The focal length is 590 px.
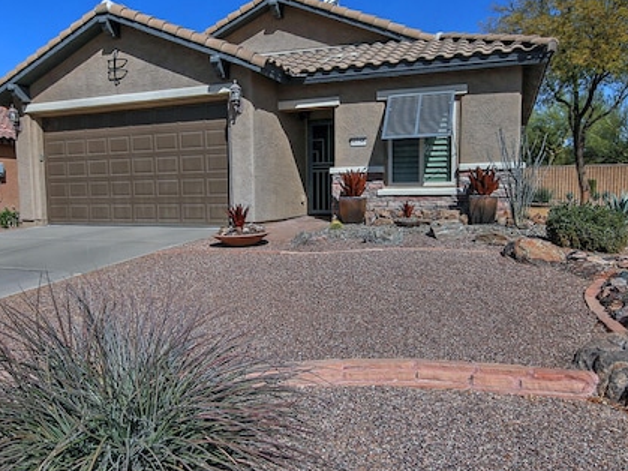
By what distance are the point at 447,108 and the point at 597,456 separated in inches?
413

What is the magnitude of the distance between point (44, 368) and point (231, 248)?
6967 mm

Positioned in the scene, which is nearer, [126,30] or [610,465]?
[610,465]

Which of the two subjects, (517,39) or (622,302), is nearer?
(622,302)

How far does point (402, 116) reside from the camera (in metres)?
13.2

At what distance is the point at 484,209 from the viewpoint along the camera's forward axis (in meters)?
12.2

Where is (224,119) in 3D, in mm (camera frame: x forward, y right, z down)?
(13480, -2085, -2688)

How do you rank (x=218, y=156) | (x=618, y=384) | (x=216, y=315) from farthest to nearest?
1. (x=218, y=156)
2. (x=216, y=315)
3. (x=618, y=384)

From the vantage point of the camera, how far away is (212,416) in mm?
3181

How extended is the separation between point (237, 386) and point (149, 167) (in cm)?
1168

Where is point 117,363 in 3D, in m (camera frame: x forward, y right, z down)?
(3.32, -1.13, 0.74)

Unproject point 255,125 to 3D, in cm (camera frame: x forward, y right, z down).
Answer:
(1322, -133, -249)

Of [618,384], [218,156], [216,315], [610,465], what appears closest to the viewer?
[610,465]

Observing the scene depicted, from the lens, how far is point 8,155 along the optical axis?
74.9 ft

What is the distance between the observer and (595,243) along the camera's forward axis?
903 cm

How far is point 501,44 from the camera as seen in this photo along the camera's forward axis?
515 inches

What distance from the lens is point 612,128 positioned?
1447 inches

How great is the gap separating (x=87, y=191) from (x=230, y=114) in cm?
476

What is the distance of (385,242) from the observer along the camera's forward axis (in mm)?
10203

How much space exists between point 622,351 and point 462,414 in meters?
1.54

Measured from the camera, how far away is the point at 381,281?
7.36 meters

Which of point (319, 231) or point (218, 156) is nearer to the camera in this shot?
point (319, 231)

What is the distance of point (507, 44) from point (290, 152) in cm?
559
